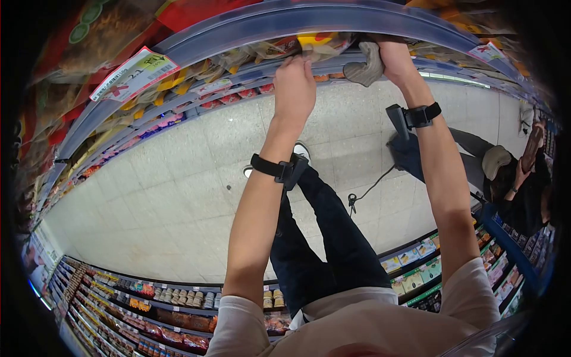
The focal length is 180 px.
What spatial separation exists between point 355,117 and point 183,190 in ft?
4.446

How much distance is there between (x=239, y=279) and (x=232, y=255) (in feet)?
0.145

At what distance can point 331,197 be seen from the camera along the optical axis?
781mm

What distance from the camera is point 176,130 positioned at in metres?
1.041

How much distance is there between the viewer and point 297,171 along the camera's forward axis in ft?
1.128

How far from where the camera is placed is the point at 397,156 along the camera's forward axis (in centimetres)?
115.4

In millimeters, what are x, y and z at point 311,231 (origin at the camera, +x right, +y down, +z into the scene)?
(187, 448, 1453)

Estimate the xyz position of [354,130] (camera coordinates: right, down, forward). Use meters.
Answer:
(0.443, -0.315, 1.146)

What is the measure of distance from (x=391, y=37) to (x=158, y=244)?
86.22 inches

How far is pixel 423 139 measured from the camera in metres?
0.257

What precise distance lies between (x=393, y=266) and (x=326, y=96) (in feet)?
5.471

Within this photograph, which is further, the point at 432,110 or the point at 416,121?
the point at 416,121

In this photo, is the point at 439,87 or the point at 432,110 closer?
the point at 432,110

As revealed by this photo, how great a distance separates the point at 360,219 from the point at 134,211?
2.120 m

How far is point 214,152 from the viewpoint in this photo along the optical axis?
3.707 feet

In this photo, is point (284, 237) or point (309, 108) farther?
point (284, 237)

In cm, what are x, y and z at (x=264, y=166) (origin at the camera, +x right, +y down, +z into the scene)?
(-4.0, -1.8, 29.6)

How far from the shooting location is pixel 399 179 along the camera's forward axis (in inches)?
51.33

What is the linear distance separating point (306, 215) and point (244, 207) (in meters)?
1.131

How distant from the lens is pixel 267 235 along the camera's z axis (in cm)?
29.6

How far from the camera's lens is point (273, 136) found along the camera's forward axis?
0.979 ft

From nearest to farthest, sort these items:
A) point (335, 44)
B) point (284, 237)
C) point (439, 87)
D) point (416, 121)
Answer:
point (335, 44), point (416, 121), point (284, 237), point (439, 87)

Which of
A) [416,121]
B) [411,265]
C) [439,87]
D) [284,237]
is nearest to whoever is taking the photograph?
[416,121]
